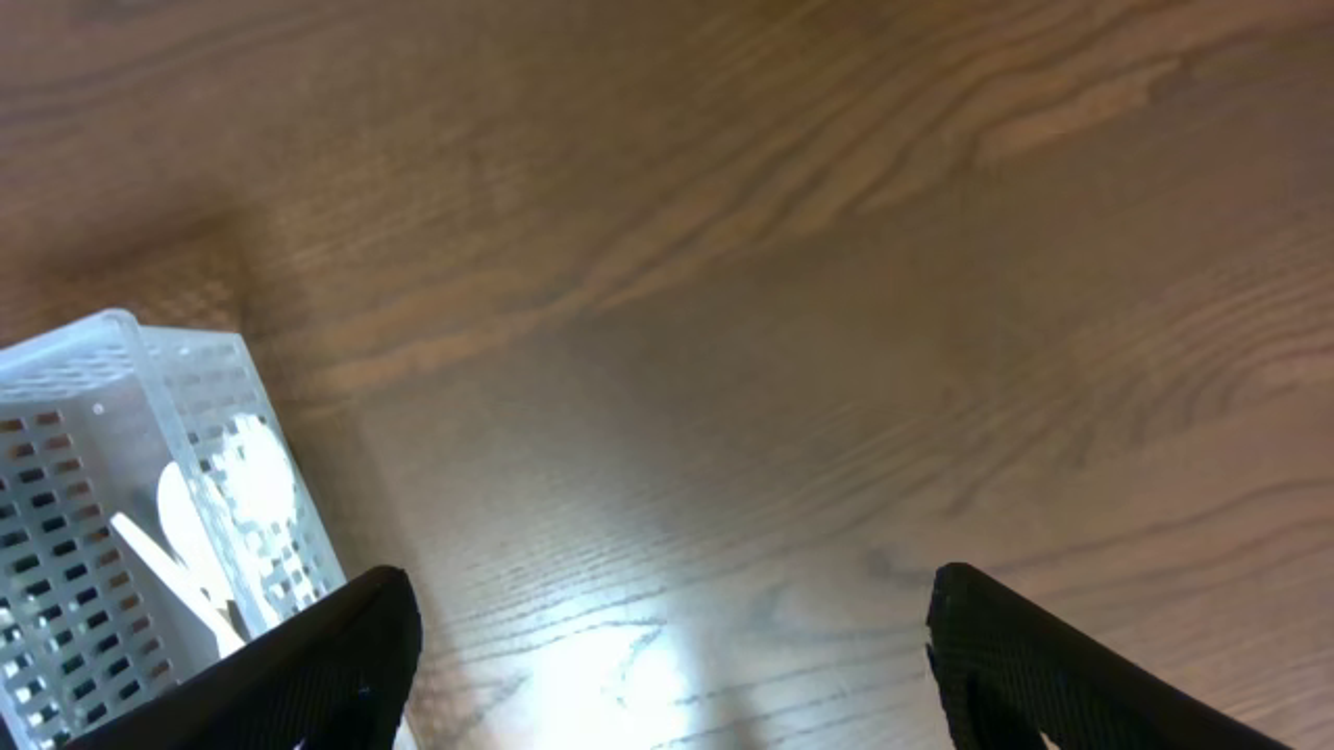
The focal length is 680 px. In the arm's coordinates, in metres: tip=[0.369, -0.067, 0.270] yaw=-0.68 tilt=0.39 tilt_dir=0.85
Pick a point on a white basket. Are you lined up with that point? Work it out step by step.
White basket: pixel (76, 611)
Where the gripper would land: (654, 414)
Gap right in the image ~ -0.289 m
Gap up in the image ~ -0.097 m
Image right, in the arm's axes = (cos(yaw), sin(yaw)) = (cos(-0.68), sin(-0.68)) = (0.778, -0.629)
Image up, in the arm's axes = (-sin(yaw), cos(yaw)) = (0.629, 0.778)
Move = gap right * image right + gap up * image up = -0.289 * (0.778, -0.629) + (-0.097) * (0.629, 0.778) = (-0.286, 0.106) m
Goal = tip + move = (0.369, -0.067) + (-0.286, 0.106) = (0.083, 0.039) m
Distance to move = sqrt((-0.286)**2 + 0.106**2) = 0.305 m
Lined up (within 0.02 m)? 0.305 >= 0.02, so no
